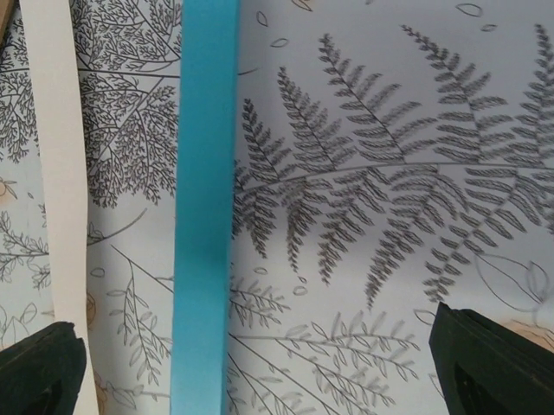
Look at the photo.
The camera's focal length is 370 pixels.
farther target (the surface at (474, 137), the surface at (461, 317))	surface at (474, 137)
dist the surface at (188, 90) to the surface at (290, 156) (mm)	45
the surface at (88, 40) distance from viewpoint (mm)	155
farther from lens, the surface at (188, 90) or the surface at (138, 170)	surface at (138, 170)
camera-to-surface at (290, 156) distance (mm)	144
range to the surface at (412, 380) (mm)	137
